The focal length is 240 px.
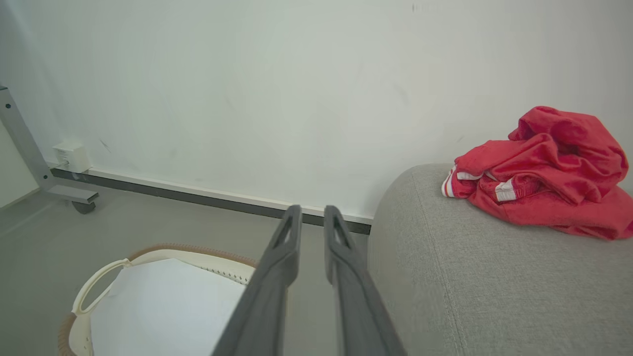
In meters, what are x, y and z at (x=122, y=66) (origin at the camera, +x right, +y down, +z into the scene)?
(-0.522, -0.356, 0.630)

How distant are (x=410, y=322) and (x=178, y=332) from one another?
1.312 feet

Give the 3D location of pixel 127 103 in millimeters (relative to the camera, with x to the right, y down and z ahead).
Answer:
(-550, -274, 690)

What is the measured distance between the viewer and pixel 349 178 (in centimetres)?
69.0

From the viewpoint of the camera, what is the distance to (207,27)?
54.3 centimetres

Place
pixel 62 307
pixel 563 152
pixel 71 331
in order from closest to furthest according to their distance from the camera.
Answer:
pixel 563 152 → pixel 71 331 → pixel 62 307

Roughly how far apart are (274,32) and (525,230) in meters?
0.59

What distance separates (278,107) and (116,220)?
639 mm

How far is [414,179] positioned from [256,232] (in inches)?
20.11

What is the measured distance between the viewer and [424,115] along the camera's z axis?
22.00 inches

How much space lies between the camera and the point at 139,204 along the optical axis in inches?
32.66

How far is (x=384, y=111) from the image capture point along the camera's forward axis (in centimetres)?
57.2

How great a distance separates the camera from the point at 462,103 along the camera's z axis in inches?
20.87

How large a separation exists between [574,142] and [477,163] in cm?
10.7

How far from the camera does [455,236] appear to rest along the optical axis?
302 millimetres

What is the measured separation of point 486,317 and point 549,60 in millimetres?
551

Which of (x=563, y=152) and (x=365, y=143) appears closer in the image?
(x=563, y=152)

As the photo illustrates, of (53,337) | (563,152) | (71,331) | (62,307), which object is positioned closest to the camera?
(563,152)

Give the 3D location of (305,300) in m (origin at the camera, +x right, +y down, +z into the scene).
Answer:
(-0.024, 0.255, 0.586)

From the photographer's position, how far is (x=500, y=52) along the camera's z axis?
0.47m

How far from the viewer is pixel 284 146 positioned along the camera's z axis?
0.67 m

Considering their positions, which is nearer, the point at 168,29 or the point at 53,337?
the point at 53,337

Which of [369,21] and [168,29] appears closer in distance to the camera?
[369,21]
